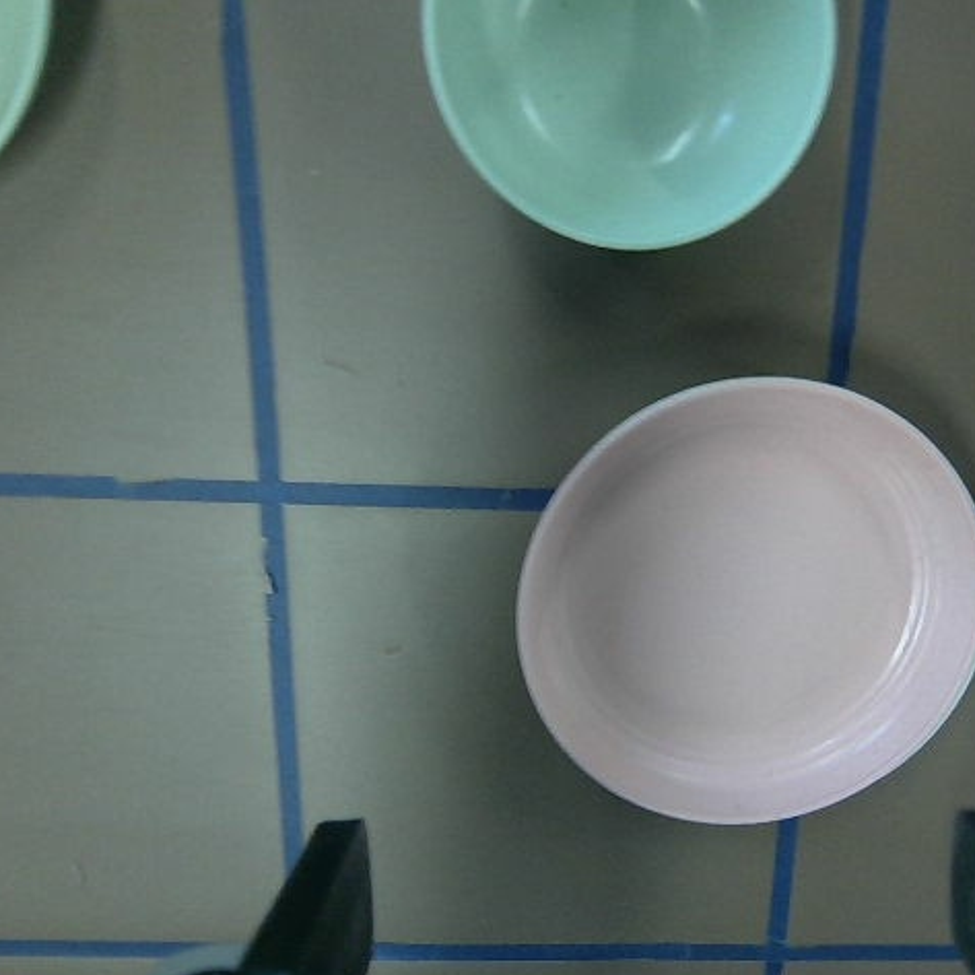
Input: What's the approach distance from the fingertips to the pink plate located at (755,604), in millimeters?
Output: Approx. 296 mm.
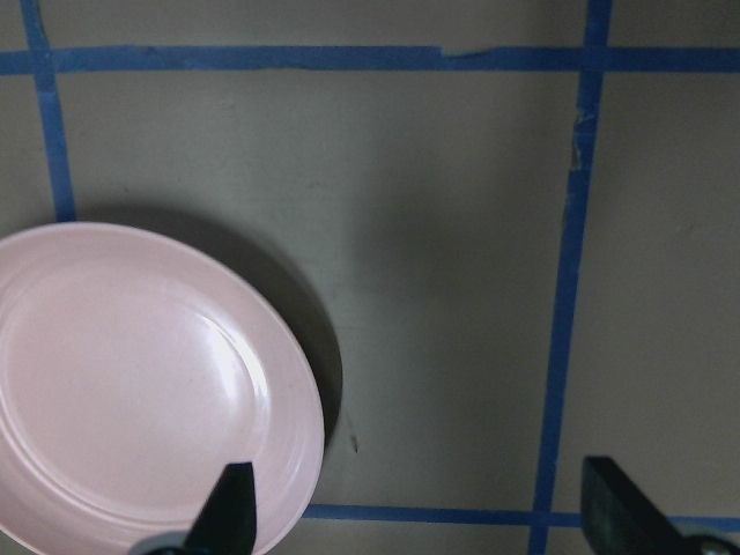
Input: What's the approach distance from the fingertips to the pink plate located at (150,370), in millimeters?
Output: Approx. 101 mm.
